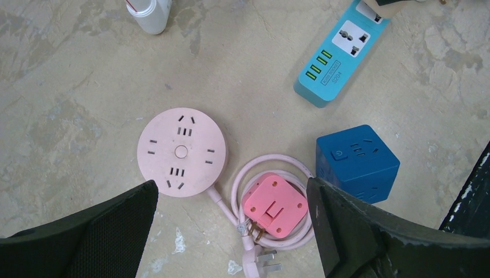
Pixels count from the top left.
Compared with the blue cube socket at pixel <357, 163>, the jaws are further to the left in the image.
compared to the round pink socket at pixel <181, 152>, the blue cube socket at pixel <357, 163> is more to the right in this shot.
The horizontal direction the blue cube socket at pixel <357, 163> must move in the image to reach the pink adapter at pixel <275, 206> is left.
The way the blue cube socket at pixel <357, 163> must go, vertically in the frame, to land at the pink adapter at pixel <275, 206> is down.
Considering only the image's vertical axis, the way the pink adapter at pixel <275, 206> lies from the round pink socket at pixel <181, 152> is down.
